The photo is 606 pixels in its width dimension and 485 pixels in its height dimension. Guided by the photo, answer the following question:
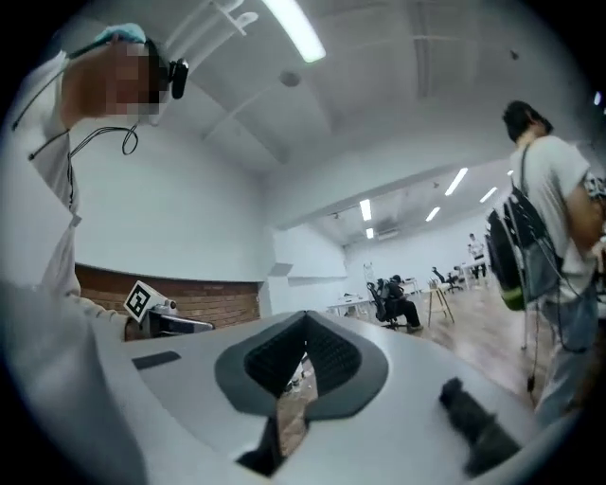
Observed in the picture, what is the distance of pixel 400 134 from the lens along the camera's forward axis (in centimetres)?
137.0

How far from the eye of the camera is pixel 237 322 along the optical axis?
4.350 feet

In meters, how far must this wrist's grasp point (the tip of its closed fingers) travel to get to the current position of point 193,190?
1.599

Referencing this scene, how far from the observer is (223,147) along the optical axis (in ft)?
5.170

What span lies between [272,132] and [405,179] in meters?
1.832

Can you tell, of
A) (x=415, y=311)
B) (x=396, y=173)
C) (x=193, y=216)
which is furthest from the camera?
(x=415, y=311)

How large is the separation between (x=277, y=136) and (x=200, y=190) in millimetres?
1338

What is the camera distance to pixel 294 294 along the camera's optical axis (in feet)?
8.225

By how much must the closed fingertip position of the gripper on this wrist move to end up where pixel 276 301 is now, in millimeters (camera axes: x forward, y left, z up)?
(1597, 360, -695)

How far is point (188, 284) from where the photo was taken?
1019 mm

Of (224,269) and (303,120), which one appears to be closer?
(224,269)

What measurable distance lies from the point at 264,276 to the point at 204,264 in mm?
769

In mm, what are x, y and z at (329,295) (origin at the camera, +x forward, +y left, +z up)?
(3984, -688, -1536)

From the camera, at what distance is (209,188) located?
1328 millimetres

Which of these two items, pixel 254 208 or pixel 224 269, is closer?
pixel 224 269

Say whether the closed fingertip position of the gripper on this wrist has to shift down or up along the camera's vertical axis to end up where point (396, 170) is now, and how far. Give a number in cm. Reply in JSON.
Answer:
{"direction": "up", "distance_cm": 86.6}

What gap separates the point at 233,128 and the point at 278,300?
224.3 cm

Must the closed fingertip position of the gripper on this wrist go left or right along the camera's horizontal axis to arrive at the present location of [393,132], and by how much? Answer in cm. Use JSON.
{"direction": "right", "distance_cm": 115.0}

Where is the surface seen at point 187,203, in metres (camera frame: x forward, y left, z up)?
(1.065, 1.077, 0.355)

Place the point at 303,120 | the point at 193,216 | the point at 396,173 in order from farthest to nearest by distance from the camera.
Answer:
the point at 303,120
the point at 396,173
the point at 193,216

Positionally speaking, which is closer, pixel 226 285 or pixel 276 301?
pixel 226 285

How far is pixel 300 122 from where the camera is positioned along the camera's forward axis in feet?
5.370

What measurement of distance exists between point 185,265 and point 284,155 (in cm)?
206.6

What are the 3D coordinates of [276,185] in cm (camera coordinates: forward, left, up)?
(211.6, 45.4, 88.5)

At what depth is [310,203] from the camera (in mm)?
1778

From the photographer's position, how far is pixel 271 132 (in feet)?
5.568

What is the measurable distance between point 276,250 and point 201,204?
0.997 meters
